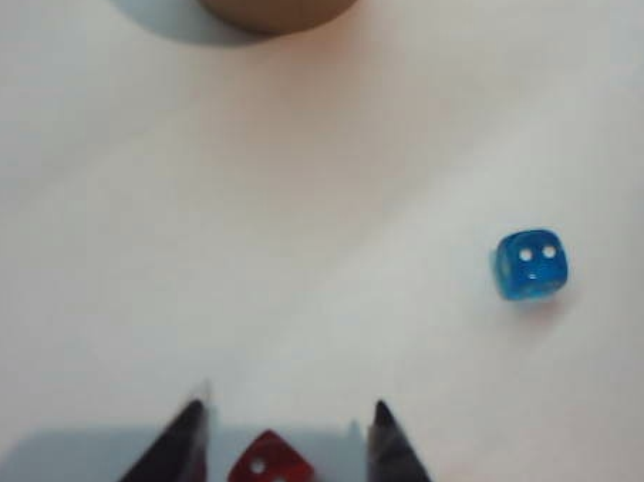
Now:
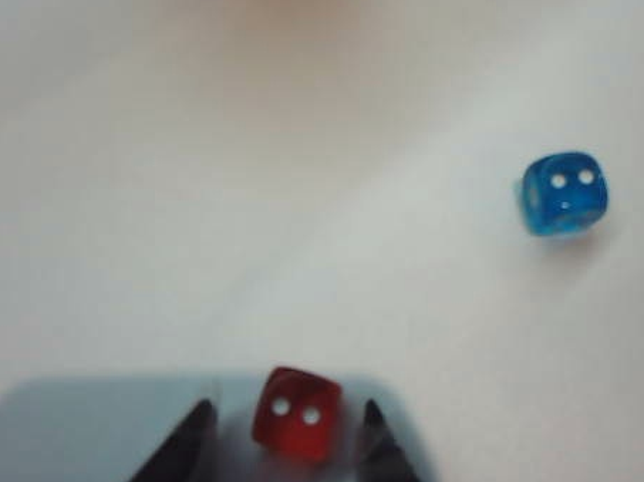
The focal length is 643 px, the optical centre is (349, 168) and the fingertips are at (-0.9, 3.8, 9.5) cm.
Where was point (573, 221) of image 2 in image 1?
[539, 288]
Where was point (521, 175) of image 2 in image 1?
[495, 246]
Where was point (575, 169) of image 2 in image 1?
[539, 245]
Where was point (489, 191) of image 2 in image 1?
[467, 259]
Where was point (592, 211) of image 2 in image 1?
[554, 280]
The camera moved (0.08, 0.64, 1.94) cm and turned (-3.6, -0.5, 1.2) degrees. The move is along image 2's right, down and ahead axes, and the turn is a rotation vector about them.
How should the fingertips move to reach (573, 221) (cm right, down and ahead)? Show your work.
In image 1: (539, 288)
Lens distortion: small
Without the rotation = (539, 288) rotated by (3.6, 0.5, -1.2) degrees = (545, 243)
Parallax in x = 545 - 573 = -28 px
Pixels from centre = 545 - 349 = 196 px
Depth = (focal length × move right - pixels from centre × move ahead) / parallax = (643 × 0.08 - 196 × 1.94) / (-28) = (51.44 - 380.24) / (-28) = -328.8 / (-28) = 11.7 cm
Right of the camera = (x - centre x) × depth / focal length = (573 - 349) × 11.7 / 643 = 4.1 cm
Down from the camera = (y - centre y) × depth / focal length = (221 - 168) × 11.7 / 643 = 1.0 cm
Offset = (right, down, depth) - fingertips = (4.1, 1.0, 11.7) - (-0.9, 3.8, 9.5) = (5.0, -2.8, 2.2) cm
Would the fingertips close on that exact spot? no
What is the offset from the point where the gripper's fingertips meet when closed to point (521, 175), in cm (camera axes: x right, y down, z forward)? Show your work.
In image 1: (495, 246)
Lens distortion: small
Without the rotation = (495, 246) rotated by (3.6, 0.5, -1.2) degrees = (501, 202)
Parallax in y = 202 - 175 = 27 px
Pixels from centre = 202 - 168 = 34 px
Depth = (focal length × move down - pixels from centre × move ahead) / parallax = (643 × 0.64 - 34 × 1.94) / 27 = (411.52 - 65.96) / 27 = 345.56 / 27 = 12.8 cm
Right of the camera = (x - centre x) × depth / focal length = (521 - 349) × 12.8 / 643 = 3.4 cm
Down from the camera = (y - centre y) × depth / focal length = (175 - 168) × 12.8 / 643 = 0.1 cm
Offset = (right, down, depth) - fingertips = (3.4, 0.1, 12.8) - (-0.9, 3.8, 9.5) = (4.3, -3.7, 3.3) cm
Would the fingertips close on that exact spot? no
